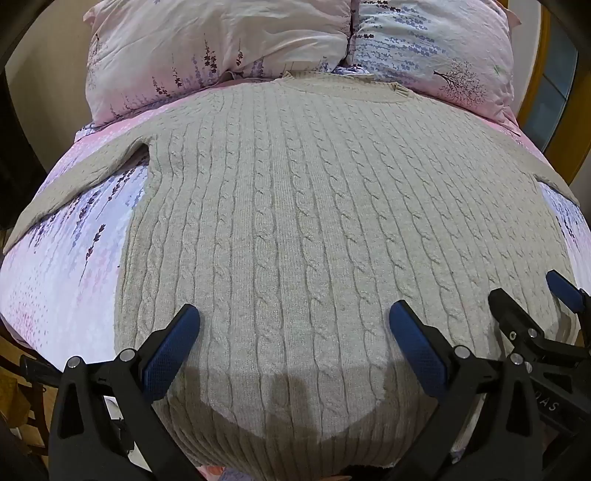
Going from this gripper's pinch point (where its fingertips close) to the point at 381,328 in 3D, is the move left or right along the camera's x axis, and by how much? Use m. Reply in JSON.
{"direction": "right", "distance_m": 0.044}

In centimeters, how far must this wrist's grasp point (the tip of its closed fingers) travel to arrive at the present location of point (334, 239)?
4.3

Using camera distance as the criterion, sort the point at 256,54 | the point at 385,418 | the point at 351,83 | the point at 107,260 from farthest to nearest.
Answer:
the point at 351,83
the point at 256,54
the point at 107,260
the point at 385,418

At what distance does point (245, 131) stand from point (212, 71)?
0.21 m

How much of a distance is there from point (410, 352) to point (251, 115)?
0.821ft

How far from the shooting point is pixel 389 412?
0.256ft

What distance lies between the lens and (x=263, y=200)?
148 millimetres

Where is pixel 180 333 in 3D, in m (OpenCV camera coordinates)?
(-0.049, 0.040, 0.084)

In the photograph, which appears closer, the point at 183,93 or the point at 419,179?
the point at 419,179

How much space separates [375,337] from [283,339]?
0.04 m

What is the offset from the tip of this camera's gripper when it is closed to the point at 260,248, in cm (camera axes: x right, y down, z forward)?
(-1.9, -3.1, -0.2)

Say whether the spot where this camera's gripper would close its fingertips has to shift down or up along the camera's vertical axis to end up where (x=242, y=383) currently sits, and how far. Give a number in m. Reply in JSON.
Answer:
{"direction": "down", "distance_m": 0.031}

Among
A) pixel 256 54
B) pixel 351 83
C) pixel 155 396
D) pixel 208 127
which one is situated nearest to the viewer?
pixel 155 396

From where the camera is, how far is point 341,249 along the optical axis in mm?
128

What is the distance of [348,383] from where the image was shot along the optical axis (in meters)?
0.09

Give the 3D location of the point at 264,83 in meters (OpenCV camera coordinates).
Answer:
(-0.046, -0.238, 0.284)

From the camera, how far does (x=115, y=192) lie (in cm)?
17.5

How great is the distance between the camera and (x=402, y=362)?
0.300 ft

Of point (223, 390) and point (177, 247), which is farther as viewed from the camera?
point (177, 247)

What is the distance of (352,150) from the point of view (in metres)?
0.18

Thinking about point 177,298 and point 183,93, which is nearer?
point 177,298

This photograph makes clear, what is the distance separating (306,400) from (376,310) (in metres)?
0.06

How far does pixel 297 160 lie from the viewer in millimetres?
172

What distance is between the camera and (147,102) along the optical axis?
0.30 m

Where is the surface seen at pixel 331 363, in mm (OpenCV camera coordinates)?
(17, 57, 94)

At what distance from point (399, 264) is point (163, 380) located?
131 mm

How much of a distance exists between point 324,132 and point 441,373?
210 millimetres
